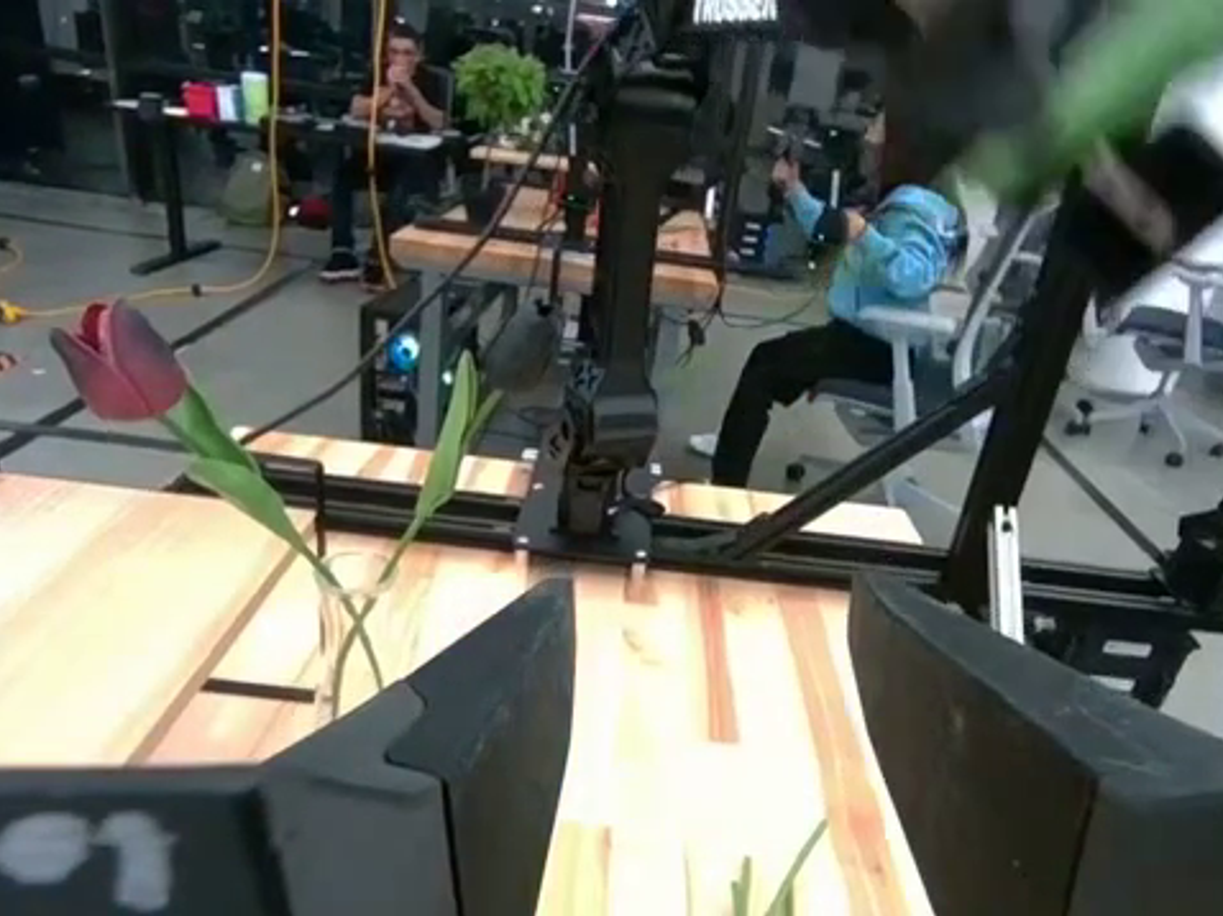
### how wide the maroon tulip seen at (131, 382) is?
1.3 in

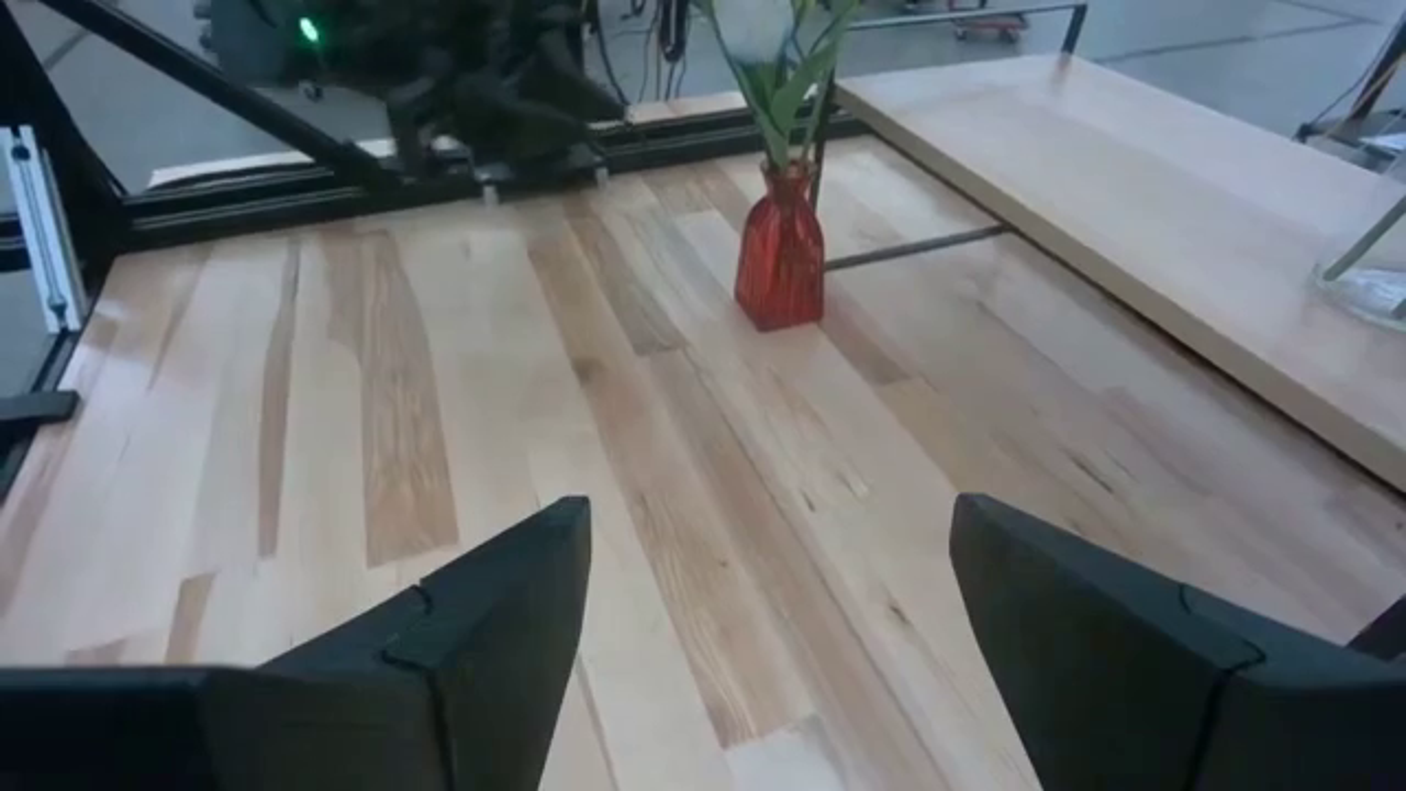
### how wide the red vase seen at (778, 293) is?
2.2 in

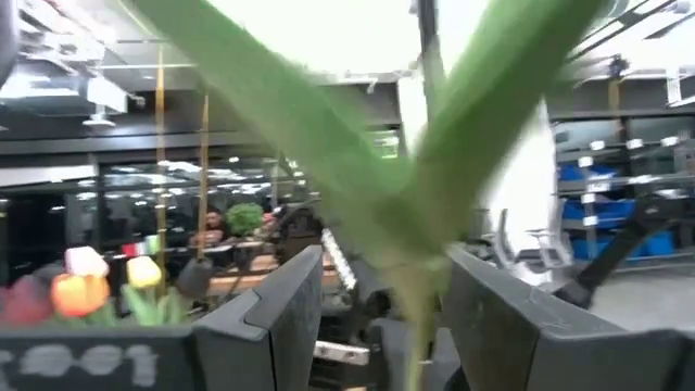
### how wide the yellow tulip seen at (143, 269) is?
1.7 in

